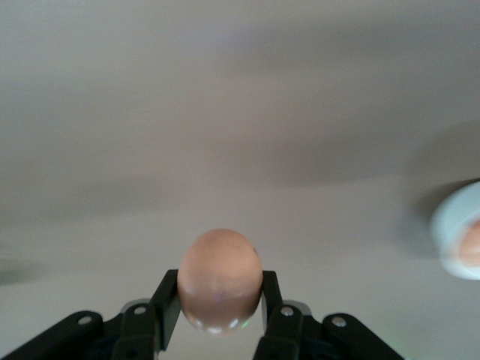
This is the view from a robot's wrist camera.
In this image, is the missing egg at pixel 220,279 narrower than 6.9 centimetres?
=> Yes
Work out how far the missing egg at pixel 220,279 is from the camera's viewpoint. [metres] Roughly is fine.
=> Roughly 0.13 metres
